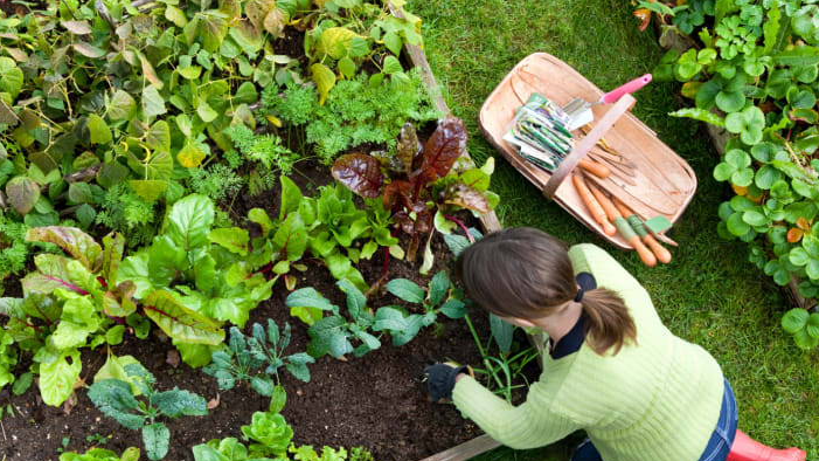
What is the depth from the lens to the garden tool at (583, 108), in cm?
330.5
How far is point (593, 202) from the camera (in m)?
3.230
